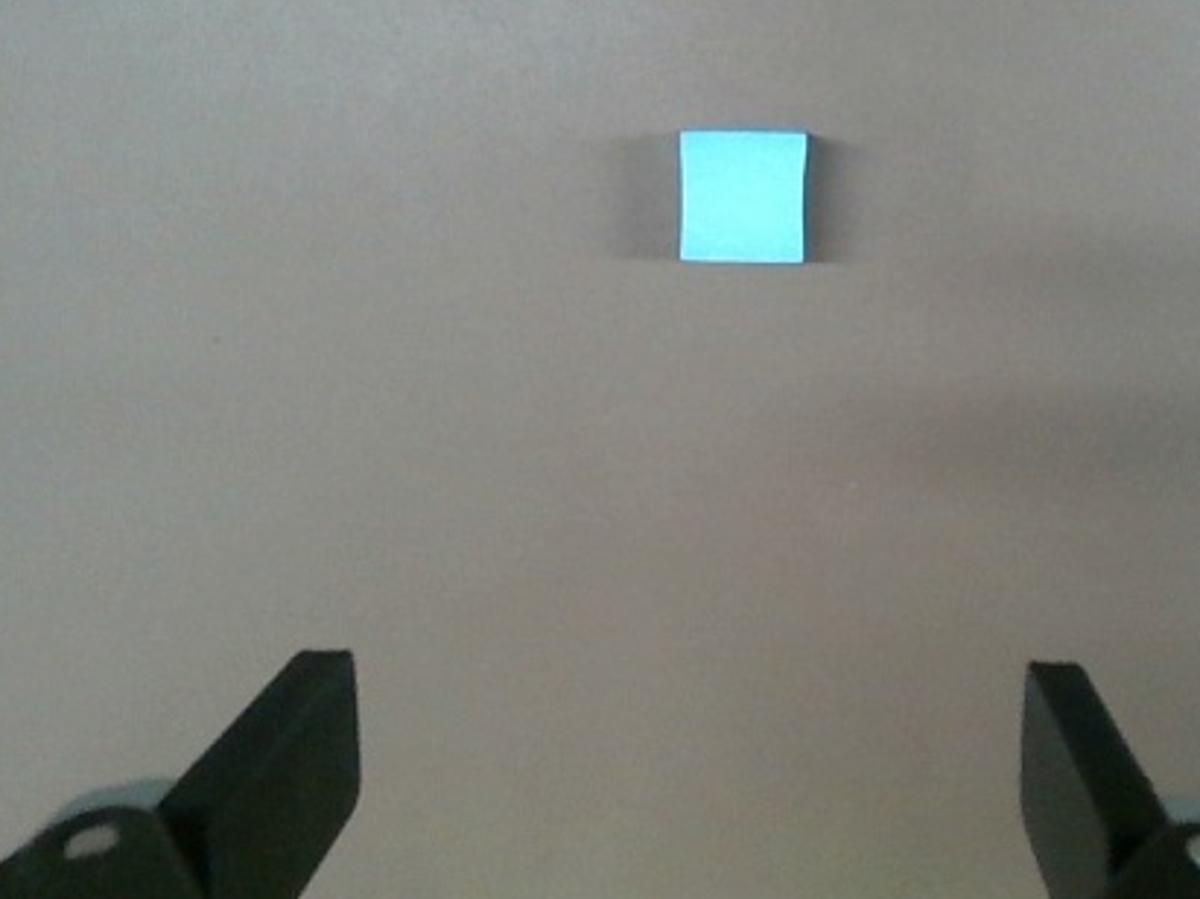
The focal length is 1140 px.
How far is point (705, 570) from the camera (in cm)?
62.6
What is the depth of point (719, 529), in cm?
62.2
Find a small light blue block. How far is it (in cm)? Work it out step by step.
Location: (743, 176)
Edges: (741, 260), (744, 131)
Apparent size = sqrt((744 - 741)**2 + (260 - 131)**2) = 129 px
Actual size ~ 6.1 cm
Depth = focal length * actual size / apparent size = 1140 * 6.1 / 129 = 53.9 cm
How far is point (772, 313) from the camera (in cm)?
60.4
